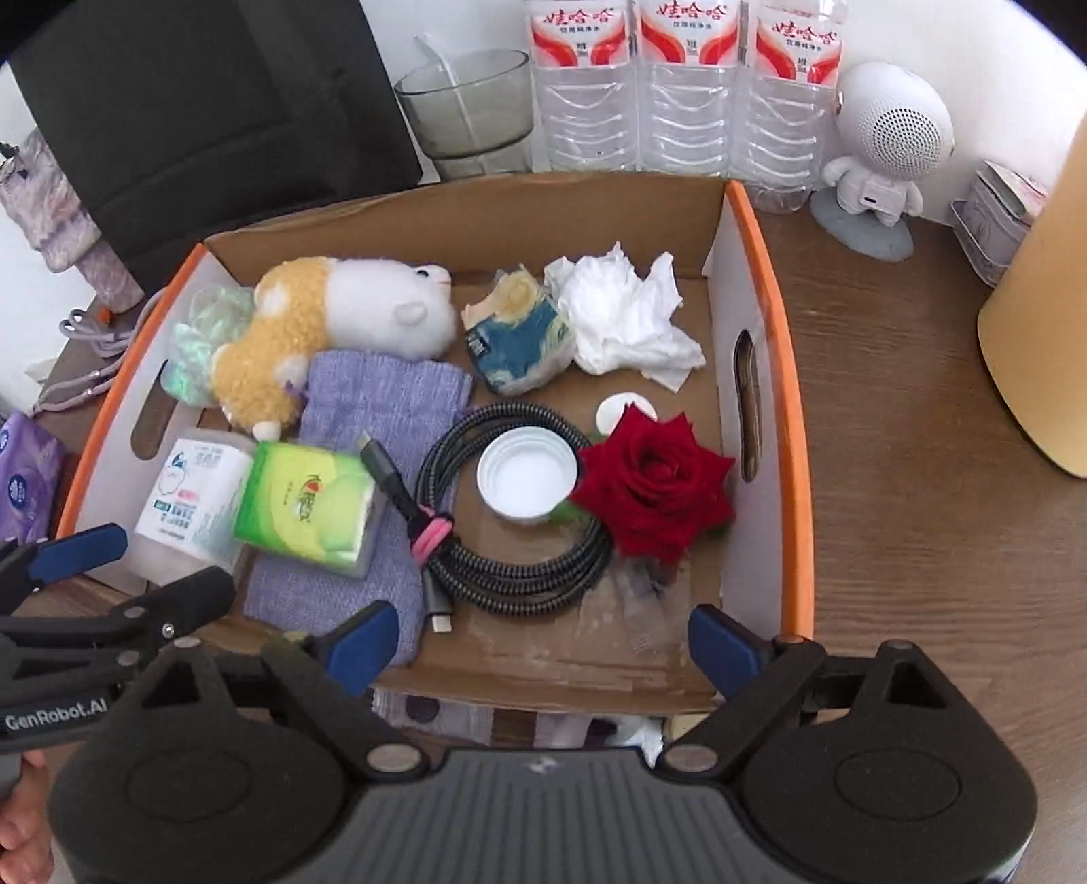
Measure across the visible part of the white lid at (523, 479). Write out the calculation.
Real span ≈ 4.3 cm
Edge pixels: (504, 519), (548, 429)
Span in pixels = sqrt((548 - 504)^2 + (519 - 429)^2) = 100 px
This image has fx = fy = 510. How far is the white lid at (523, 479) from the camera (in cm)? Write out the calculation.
Distance from the camera = focal length * real span / span in pixels = 510 * 4.3 / 100 = 21.9 cm
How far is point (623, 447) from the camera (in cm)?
18.2
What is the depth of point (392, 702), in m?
0.183
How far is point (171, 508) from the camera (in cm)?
19.4
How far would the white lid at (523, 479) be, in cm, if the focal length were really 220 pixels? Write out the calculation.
Distance from the camera = focal length * real span / span in pixels = 220 * 4.3 / 100 = 9.5 cm
